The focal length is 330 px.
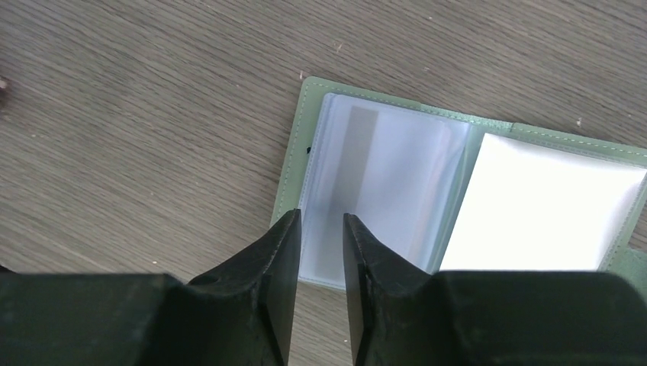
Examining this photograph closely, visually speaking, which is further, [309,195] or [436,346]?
[309,195]

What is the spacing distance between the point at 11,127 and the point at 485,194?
254mm

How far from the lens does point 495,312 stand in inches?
1.23

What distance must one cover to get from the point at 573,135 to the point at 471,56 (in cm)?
6.2

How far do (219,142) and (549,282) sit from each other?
0.533 feet

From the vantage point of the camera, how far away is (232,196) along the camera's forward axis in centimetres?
17.5

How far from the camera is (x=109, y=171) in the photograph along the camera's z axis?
179 mm

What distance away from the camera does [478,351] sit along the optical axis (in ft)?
0.096

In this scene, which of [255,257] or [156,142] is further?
[156,142]

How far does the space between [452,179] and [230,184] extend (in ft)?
0.369

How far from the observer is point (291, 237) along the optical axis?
0.123m

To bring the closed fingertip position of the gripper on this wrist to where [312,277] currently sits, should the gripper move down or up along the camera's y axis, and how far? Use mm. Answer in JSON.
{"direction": "down", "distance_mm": 33}

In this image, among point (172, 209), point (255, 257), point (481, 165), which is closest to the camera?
point (255, 257)

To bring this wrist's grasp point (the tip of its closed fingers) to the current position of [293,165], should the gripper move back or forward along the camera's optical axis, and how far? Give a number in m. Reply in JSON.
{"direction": "forward", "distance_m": 0.021}

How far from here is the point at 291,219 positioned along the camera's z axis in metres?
0.132

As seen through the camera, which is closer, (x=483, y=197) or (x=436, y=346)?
(x=436, y=346)

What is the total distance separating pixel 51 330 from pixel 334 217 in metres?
0.140

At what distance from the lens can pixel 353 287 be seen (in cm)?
9.6

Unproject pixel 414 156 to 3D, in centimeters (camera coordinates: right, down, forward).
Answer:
(4.3, -1.3, 15.9)

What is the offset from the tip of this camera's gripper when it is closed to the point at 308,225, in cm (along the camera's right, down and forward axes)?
(-0.6, 0.4, 2.1)

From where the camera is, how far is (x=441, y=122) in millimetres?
158

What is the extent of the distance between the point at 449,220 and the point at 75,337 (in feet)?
0.517

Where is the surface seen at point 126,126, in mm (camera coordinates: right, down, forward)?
(-106, -31, 175)

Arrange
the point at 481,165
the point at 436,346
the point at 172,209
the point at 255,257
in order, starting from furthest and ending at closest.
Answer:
the point at 172,209
the point at 481,165
the point at 255,257
the point at 436,346

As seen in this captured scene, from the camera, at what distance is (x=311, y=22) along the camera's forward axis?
160 millimetres

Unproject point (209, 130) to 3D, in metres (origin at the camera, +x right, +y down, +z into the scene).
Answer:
(-0.060, -0.028, 0.172)

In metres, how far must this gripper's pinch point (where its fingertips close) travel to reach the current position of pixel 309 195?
0.022
